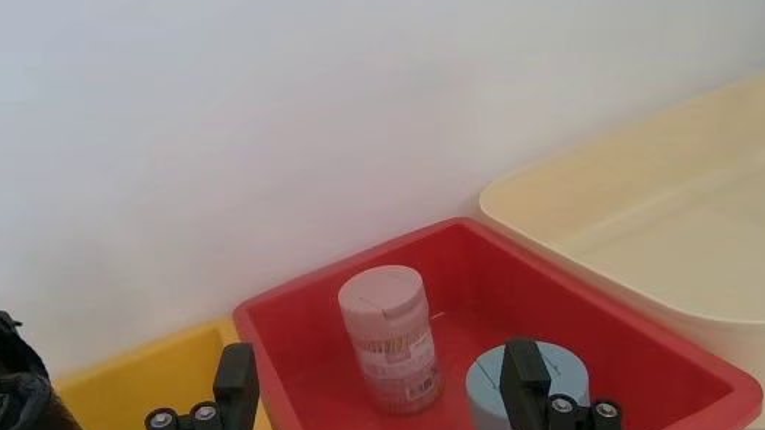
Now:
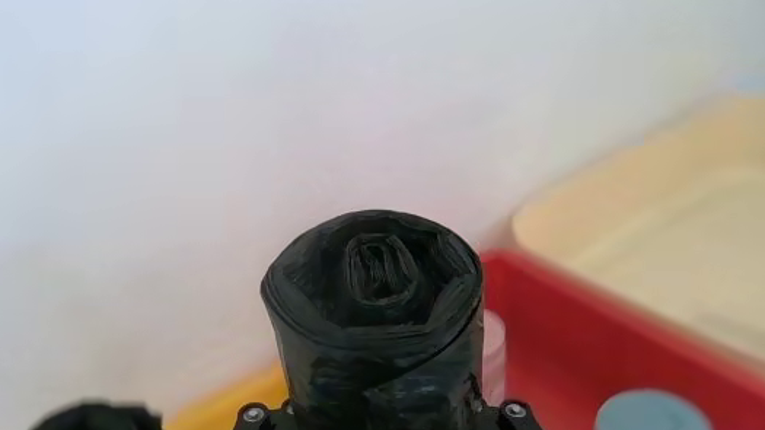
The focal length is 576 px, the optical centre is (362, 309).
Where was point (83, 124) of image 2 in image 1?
[2, 69]
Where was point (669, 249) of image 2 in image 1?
[678, 231]
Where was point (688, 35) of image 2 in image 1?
out of view
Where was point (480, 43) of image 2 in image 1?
[429, 1]
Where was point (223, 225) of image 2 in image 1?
[151, 174]
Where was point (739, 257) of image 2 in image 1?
[759, 238]
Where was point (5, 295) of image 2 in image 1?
out of view
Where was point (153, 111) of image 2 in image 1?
[71, 60]
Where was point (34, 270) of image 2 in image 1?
out of view
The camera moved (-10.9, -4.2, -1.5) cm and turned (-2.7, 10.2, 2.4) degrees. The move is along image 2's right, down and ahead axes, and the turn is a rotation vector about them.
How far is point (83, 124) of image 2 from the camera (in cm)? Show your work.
Same point in image 1: (2, 69)
Lens distortion: small
Corrected for the turn = (2, 69) rotated by (2.7, -10.2, -2.4) degrees = (-184, 18)
Disparity in x = -184 - 83 = -267 px
Pixels from centre = -184 - 362 = -546 px
Depth = (focal length · move right - pixels from centre · move ahead) / disparity = (576 · (-10.9) - (-546) · (-1.5)) / (-267) = (-6278.4 - 819) / (-267) = -7097.4 / (-267) = 26.6 cm
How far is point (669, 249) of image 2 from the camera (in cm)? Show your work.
Same point in image 1: (678, 231)
Lens distortion: small
Corrected for the turn = (678, 231) rotated by (2.7, -10.2, -2.4) degrees = (553, 200)
Disparity in x = 553 - 669 = -116 px
Pixels from centre = 553 - 362 = 191 px
Depth = (focal length · move right - pixels from centre · move ahead) / disparity = (576 · (-10.9) - 191 · (-1.5)) / (-116) = (-6278.4 - (-286.5)) / (-116) = -5991.9 / (-116) = 51.7 cm
